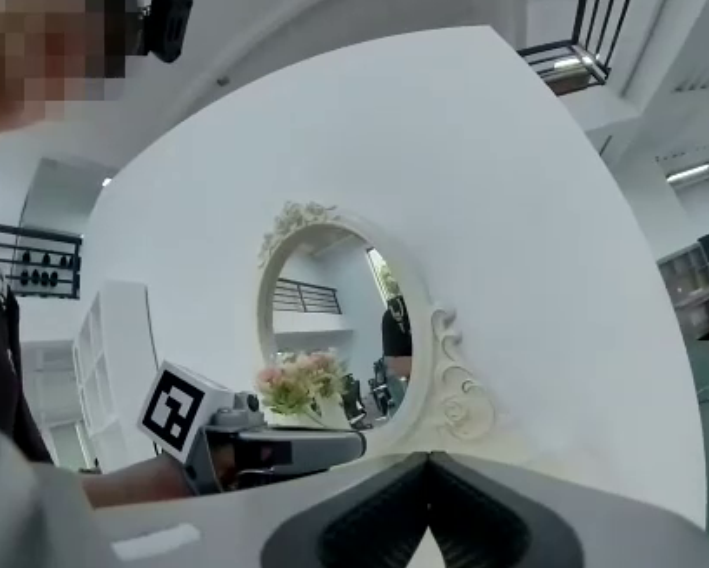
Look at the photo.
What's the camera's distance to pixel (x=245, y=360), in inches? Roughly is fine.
32 in
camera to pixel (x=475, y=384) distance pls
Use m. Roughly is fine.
0.49 m
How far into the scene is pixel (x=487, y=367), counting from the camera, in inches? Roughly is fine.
20 in
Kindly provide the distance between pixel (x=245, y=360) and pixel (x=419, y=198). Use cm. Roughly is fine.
70 cm
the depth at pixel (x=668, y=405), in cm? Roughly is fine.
28 cm
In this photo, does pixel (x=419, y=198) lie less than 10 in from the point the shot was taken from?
No
